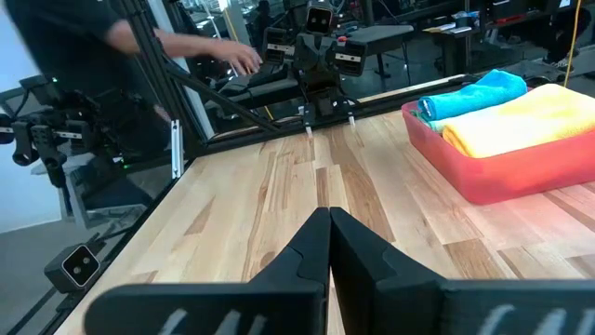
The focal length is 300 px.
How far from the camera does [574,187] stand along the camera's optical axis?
34.8 cm

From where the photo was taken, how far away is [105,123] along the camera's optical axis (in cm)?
78.1

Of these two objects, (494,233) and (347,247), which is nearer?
(347,247)

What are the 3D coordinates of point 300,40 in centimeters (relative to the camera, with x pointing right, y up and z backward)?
(-0.5, 23.1, -54.1)

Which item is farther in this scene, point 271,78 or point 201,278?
point 271,78

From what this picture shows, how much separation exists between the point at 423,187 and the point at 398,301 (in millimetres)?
406

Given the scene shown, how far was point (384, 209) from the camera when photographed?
0.400m

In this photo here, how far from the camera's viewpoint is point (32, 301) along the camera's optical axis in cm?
183.4

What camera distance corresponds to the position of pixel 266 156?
680 mm

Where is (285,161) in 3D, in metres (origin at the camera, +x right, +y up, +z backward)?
(-0.037, 0.015, -0.625)

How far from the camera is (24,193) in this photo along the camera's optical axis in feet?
8.899

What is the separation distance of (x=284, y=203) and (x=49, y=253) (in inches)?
109.69

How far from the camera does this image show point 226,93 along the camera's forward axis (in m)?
1.105

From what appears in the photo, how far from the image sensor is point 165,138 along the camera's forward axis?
893 millimetres

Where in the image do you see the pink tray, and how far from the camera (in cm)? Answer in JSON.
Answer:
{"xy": [503, 181], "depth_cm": 34.2}

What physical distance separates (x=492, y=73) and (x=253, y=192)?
18.05 inches

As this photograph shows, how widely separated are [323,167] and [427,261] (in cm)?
28.2

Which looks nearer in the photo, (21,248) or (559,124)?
(559,124)
